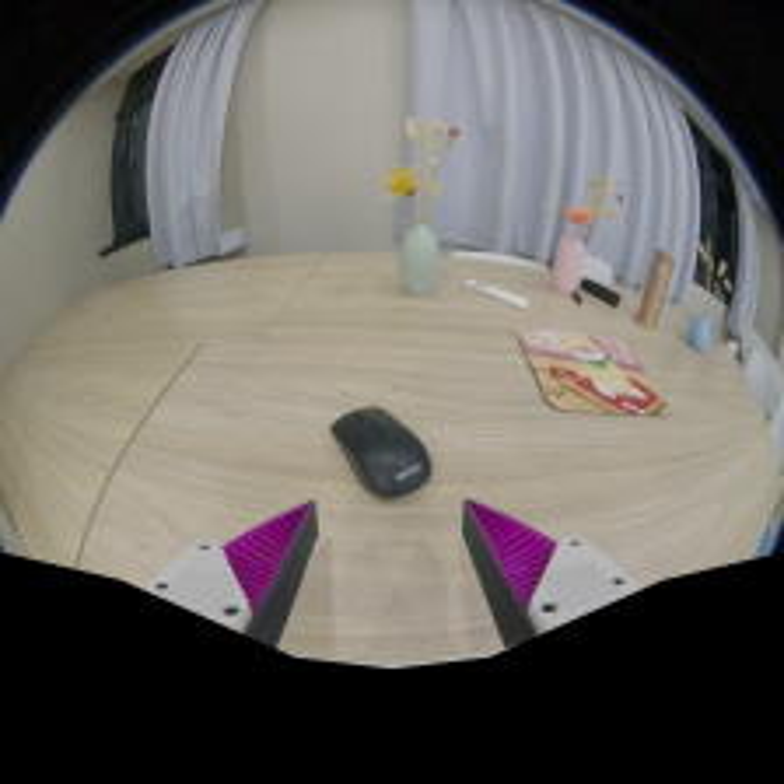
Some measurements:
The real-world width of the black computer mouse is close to 2.3 in.
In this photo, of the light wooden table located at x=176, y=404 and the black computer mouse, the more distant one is the light wooden table.
